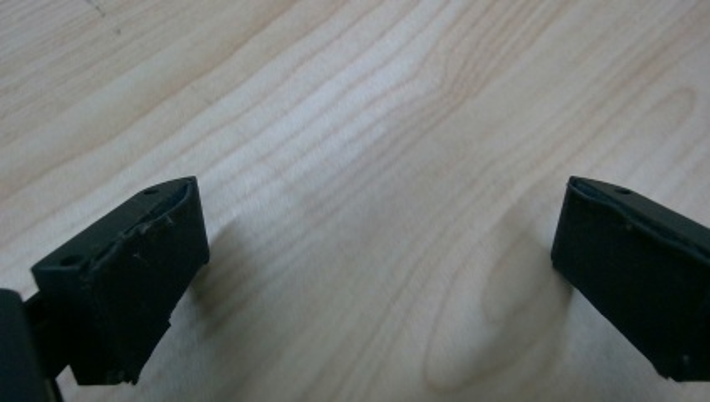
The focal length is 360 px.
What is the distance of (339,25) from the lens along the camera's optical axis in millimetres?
124

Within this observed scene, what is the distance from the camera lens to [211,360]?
84mm

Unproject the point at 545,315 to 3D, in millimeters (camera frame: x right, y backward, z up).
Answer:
(48, -89, -29)

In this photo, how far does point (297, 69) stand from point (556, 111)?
0.08 m

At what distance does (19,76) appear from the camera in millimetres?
113

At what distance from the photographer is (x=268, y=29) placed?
0.402ft

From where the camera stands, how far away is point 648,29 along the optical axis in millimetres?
127

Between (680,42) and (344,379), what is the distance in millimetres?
156

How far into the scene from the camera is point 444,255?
9.4cm

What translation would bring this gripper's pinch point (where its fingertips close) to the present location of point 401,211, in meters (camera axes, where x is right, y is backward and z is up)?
(0.002, 0.014, 0.004)

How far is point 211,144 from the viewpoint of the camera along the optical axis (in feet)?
0.34

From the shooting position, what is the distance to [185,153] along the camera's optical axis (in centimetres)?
10.3

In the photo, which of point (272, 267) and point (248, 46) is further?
point (248, 46)

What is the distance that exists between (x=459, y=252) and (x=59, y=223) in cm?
10.6

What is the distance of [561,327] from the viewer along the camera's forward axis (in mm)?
88

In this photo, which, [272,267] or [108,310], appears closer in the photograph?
[108,310]

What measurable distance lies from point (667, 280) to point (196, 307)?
3.78 inches

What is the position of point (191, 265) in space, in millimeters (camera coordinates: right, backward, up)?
(-35, -78, -14)

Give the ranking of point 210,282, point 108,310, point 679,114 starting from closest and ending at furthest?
point 108,310
point 210,282
point 679,114

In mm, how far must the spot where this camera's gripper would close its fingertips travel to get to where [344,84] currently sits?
45

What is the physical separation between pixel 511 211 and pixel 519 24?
0.236ft

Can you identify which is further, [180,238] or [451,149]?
[451,149]

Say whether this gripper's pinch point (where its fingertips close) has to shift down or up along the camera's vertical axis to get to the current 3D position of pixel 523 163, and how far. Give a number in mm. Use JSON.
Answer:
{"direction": "up", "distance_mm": 17}

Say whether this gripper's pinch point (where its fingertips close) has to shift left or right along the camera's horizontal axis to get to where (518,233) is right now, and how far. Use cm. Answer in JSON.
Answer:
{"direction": "right", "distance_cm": 3.4}

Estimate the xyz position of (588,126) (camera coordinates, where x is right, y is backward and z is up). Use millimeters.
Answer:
(73, -111, 23)

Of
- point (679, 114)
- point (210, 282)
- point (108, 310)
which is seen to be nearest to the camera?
point (108, 310)

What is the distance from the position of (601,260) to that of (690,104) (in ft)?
0.27
